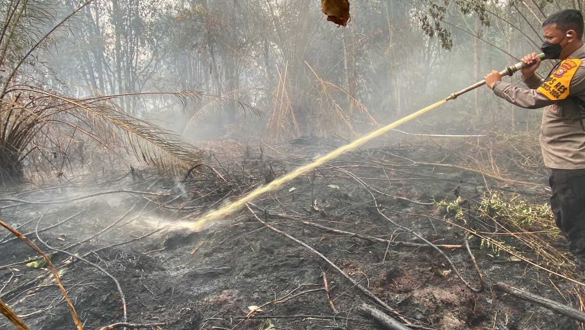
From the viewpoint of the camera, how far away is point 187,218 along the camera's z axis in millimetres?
3688

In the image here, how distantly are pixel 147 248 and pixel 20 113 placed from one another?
217 cm

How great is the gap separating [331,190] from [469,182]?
1790 millimetres

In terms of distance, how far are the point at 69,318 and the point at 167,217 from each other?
60.1 inches

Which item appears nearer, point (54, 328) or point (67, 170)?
point (54, 328)

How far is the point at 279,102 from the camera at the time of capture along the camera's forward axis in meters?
8.46

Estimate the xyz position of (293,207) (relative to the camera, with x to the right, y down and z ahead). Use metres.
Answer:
(0.02, 0.46, 3.73)

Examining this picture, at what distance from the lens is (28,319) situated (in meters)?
2.24

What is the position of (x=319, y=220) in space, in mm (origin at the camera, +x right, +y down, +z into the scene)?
(279, 535, 3346)

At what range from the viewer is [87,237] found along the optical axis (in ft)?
10.8

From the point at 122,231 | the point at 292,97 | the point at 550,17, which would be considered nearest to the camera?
the point at 550,17

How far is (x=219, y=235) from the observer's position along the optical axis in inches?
127

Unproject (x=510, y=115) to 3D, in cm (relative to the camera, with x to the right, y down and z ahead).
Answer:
(520, -118, 768)

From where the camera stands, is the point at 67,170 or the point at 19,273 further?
the point at 67,170

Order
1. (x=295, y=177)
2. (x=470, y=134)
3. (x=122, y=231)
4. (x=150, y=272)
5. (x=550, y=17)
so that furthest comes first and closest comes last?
1. (x=470, y=134)
2. (x=295, y=177)
3. (x=122, y=231)
4. (x=150, y=272)
5. (x=550, y=17)

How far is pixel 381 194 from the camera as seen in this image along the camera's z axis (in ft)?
13.1

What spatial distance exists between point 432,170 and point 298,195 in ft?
7.20

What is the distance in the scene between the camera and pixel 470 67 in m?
13.0

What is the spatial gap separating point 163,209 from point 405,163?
352 cm

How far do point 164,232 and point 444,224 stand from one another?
8.65 ft

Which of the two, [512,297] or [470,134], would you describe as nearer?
[512,297]

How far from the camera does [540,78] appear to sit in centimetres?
241

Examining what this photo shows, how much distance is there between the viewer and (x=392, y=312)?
2073mm
